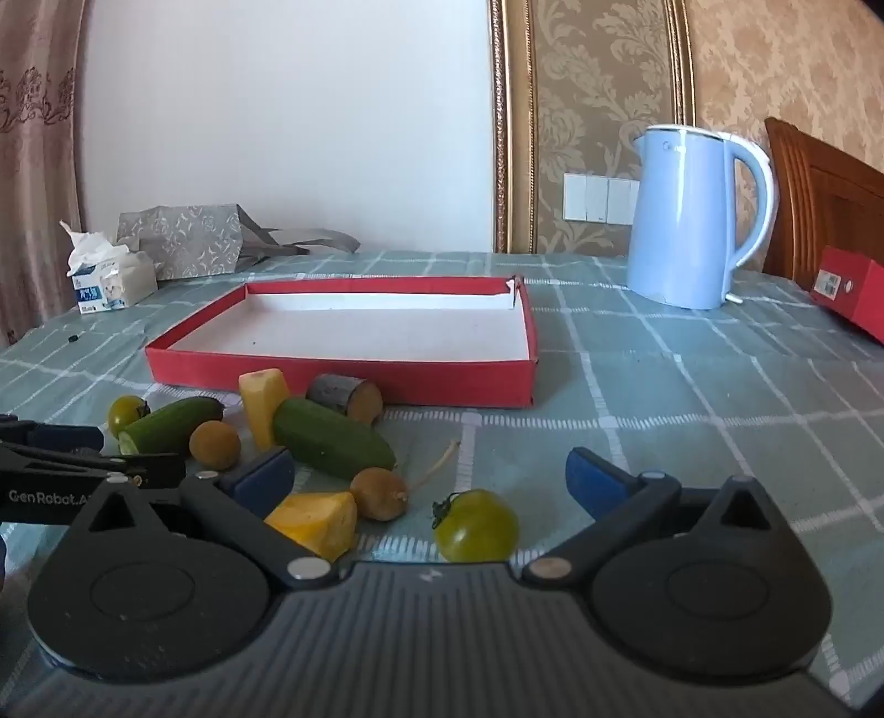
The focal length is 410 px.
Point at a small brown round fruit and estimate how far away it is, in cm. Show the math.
Position in the image: (379, 492)
Opposite edges: (352, 494), (408, 494)
Span in pixels = 408 - 352 = 56 px
Actual span ≈ 2.5 cm
Distance = focal length × actual span / span in pixels = 410 × 2.5 / 56 = 18.3 cm
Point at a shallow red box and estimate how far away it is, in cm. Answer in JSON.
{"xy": [434, 340], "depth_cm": 36.6}
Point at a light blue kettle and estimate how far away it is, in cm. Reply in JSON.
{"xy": [685, 255], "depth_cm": 43.3}
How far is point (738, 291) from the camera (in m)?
0.506
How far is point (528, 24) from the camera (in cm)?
57.2
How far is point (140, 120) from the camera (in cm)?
80.3
